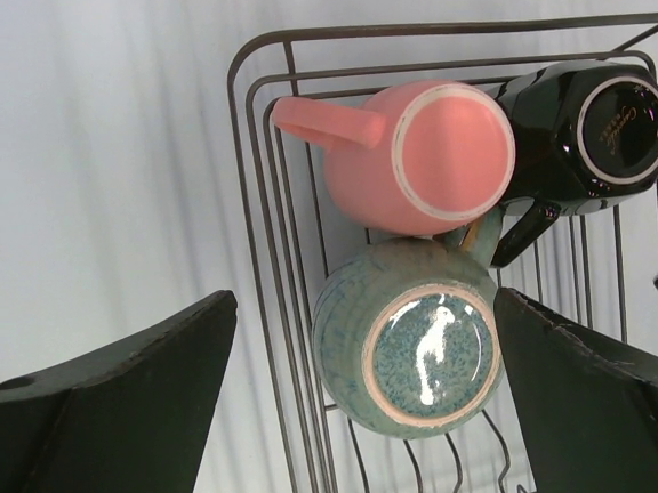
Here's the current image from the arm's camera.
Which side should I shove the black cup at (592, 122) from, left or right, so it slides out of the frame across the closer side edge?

left

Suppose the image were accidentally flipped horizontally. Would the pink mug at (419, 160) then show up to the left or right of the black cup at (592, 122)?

right

